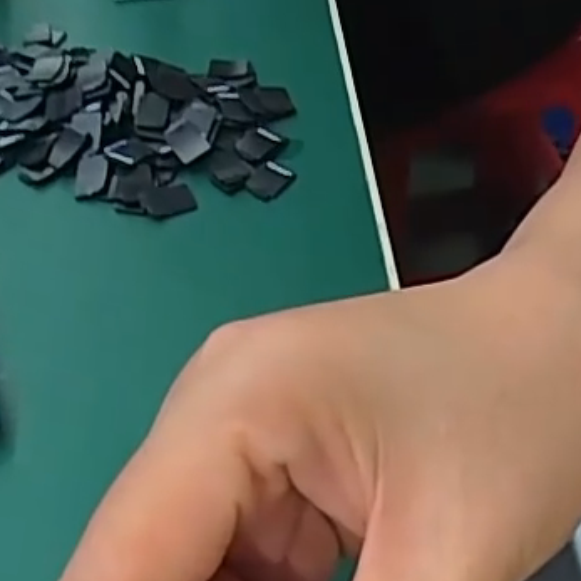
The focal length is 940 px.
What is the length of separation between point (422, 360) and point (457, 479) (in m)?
0.02

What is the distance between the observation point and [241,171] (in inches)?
11.96

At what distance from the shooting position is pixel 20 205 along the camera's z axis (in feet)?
0.98

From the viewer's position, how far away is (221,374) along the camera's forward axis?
0.443 ft

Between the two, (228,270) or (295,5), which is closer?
(228,270)

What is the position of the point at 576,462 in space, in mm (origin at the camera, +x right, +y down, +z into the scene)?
(44, 26, 146)

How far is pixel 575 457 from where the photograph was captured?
0.15m

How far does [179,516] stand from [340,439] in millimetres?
25

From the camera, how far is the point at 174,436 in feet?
0.43

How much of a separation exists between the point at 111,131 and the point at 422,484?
20.9 centimetres

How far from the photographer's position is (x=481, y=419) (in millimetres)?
140

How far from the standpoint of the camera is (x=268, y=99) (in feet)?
1.08

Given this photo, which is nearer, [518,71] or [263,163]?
[263,163]

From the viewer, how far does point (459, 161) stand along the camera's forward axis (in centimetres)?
150.4

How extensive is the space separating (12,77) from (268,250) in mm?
121

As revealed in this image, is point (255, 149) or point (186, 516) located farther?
point (255, 149)

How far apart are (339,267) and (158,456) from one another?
156 mm

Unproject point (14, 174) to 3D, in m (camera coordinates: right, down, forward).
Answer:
(-0.090, -0.038, 0.306)

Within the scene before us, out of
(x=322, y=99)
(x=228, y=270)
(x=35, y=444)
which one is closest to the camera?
(x=35, y=444)

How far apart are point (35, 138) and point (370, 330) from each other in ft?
0.67

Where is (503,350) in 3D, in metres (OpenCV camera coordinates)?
(0.032, 0.009, 0.145)

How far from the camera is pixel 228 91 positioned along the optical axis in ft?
1.09

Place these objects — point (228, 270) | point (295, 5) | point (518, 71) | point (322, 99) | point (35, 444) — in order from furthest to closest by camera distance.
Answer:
point (518, 71), point (295, 5), point (322, 99), point (228, 270), point (35, 444)
